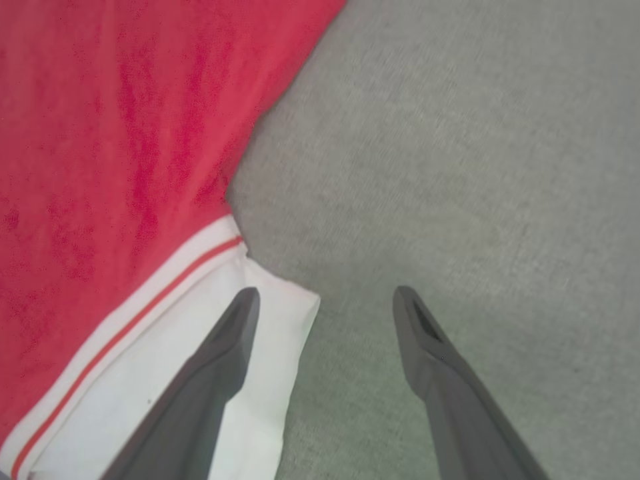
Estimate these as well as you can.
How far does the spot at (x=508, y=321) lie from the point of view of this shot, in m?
0.156 metres or so.
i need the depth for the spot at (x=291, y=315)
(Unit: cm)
I'd estimate 15.5 centimetres.
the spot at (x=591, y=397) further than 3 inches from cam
Yep
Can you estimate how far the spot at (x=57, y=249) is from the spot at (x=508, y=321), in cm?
I'd say 22.1 centimetres.
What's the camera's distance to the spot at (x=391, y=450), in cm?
Roughly 15.1 centimetres from the viewpoint.
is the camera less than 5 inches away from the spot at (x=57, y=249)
Nope
